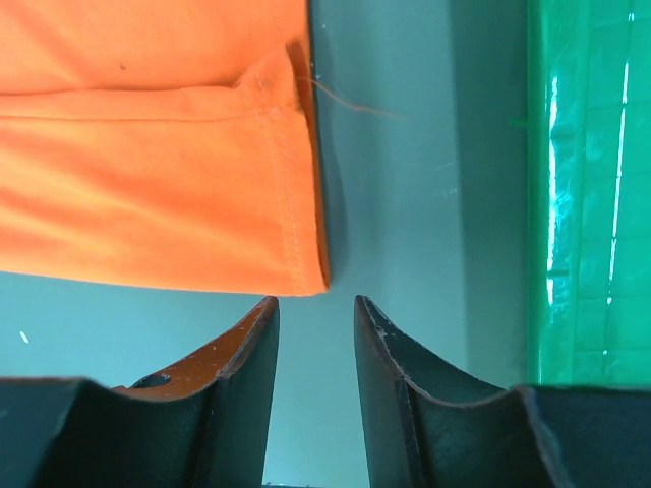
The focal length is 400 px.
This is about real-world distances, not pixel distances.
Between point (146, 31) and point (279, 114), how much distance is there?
69 mm

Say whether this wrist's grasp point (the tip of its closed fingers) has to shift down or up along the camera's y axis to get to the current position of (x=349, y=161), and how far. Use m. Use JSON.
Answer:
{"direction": "up", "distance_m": 0.058}

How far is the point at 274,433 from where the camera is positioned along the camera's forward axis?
0.243 metres

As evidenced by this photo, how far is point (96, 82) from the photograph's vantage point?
7.13 inches

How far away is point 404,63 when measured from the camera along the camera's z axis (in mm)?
159

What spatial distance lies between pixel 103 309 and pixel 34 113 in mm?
110

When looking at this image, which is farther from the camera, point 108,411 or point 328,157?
point 328,157

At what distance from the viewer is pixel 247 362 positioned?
8.5 centimetres

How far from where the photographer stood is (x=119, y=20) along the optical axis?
17.0 centimetres

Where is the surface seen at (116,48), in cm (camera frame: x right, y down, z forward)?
(-9.2, -8.8, 17.4)

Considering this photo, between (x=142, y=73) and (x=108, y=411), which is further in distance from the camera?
(x=142, y=73)

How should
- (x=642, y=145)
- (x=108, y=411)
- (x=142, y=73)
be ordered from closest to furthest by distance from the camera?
(x=108, y=411) → (x=642, y=145) → (x=142, y=73)

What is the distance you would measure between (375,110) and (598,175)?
93 millimetres

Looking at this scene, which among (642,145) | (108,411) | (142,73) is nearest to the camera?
(108,411)

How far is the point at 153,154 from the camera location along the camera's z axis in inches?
7.25

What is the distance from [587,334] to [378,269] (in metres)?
0.100

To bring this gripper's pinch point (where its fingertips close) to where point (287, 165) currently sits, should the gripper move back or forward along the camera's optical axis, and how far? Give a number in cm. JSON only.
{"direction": "forward", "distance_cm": 2.7}

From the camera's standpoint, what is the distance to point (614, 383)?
188mm

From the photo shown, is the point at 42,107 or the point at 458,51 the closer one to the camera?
the point at 458,51

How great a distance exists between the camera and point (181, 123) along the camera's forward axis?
17.5 centimetres

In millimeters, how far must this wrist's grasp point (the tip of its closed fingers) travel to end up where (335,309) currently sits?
57

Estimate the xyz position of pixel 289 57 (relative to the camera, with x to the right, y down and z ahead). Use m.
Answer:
(-0.015, -0.078, 0.163)

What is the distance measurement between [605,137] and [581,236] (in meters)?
0.040

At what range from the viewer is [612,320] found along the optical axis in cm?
17.7

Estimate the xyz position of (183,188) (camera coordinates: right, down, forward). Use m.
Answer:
(-0.067, -0.028, 0.188)

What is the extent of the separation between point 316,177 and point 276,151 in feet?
0.069

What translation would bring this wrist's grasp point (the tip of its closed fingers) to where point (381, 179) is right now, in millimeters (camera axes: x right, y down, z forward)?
(29, -50, 28)
